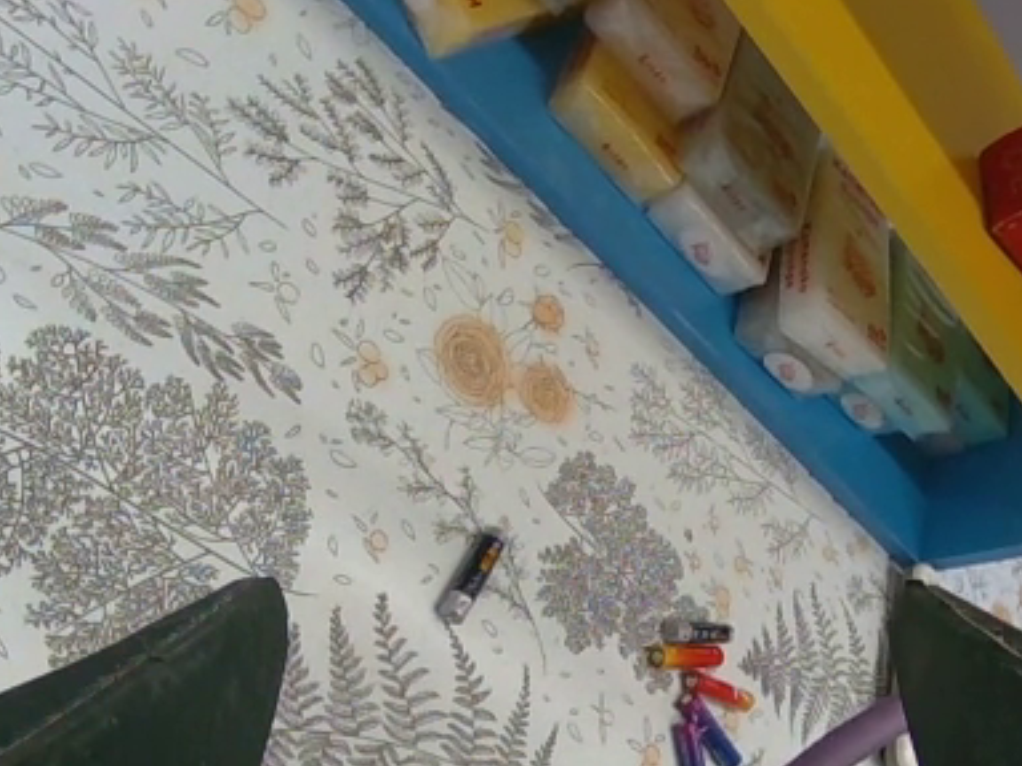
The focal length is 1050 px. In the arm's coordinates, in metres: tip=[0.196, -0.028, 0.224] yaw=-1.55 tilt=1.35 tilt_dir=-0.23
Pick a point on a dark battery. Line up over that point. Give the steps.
Dark battery: at (480, 559)
Spot straight below the gripper: (27, 728)
Offset right in the image ≈ 0.148 m
Offset up in the image ≈ 0.077 m
Image right, in the arm's axes = (cos(yaw), sin(yaw)) = (cos(-1.55), sin(-1.55)) = (0.021, -1.000)
Image up, in the arm's axes = (-sin(yaw), cos(yaw)) = (1.000, 0.021)
Move = offset right · image right + offset up · image up = 0.148 · (0.021, -1.000) + 0.077 · (1.000, 0.021) = (0.080, -0.146) m
Target = tip + move = (0.196, -0.028) + (0.080, -0.146) = (0.276, -0.174) m
Distance to move = √(0.080² + (-0.146)²) = 0.166 m
Lined up to begin with (within 0.02 m)? 0.166 ≥ 0.02, so no
